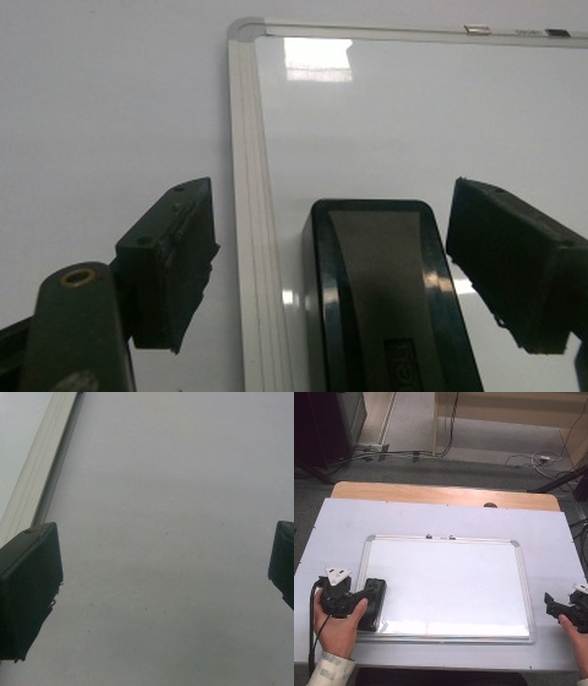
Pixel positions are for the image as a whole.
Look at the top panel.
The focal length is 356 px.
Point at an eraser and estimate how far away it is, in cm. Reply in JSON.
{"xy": [383, 300], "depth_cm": 12.0}
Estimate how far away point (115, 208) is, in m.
0.166
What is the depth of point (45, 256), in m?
0.151
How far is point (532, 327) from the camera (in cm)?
7.1
